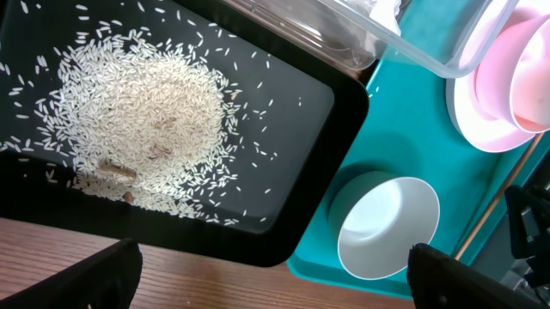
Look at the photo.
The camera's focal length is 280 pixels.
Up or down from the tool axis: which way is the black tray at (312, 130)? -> Down.
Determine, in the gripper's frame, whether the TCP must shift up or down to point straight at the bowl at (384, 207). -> Down.
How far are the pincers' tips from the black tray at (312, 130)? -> 19.0 centimetres.
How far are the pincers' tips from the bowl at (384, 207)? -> 26.8 centimetres.
